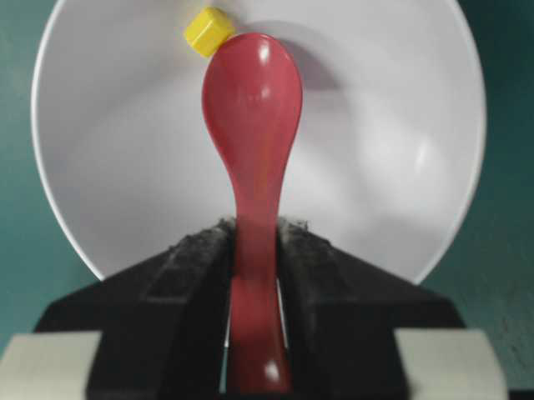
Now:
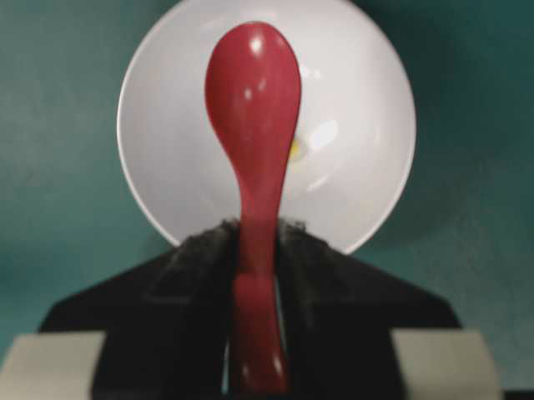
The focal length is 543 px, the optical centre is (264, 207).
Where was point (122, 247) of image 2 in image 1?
[48, 264]
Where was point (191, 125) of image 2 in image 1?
[153, 110]
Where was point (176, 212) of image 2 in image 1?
[111, 229]
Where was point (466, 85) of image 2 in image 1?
out of view
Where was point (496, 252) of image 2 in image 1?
out of view
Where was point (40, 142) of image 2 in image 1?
out of view
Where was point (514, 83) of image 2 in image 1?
out of view
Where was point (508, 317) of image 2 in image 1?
out of view
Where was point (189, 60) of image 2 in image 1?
[159, 15]
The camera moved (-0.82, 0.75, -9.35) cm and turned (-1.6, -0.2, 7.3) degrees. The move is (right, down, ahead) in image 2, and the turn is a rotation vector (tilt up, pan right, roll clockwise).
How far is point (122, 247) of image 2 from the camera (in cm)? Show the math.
Match in image 1: (48, 264)
Lens distortion: small
With the camera's turn undone = (48, 264) rotated by (1.6, 0.2, -7.3) degrees = (59, 275)
Parallax in x = 59 − 122 = -63 px
Pixels from centre = 59 − 264 = -205 px
Depth = (focal length × move right − pixels from centre × move ahead) / parallax = (543 × (-0.82) − (-205) × (-9.35)) / (-63) = (-445.26 − 1916.75) / (-63) = -2362.01 / (-63) = 37.5 cm
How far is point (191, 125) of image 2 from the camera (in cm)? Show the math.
Match in image 1: (153, 110)
Lens distortion: small
With the camera's turn undone = (153, 110) rotated by (1.6, 0.2, -7.3) degrees = (142, 109)
Parallax in x = 142 − 191 = -49 px
Pixels from centre = 142 − 264 = -122 px
Depth = (focal length × move right − pixels from centre × move ahead) / parallax = (543 × (-0.82) − (-122) × (-9.35)) / (-49) = (-445.26 − 1140.7) / (-49) = -1585.96 / (-49) = 32.4 cm
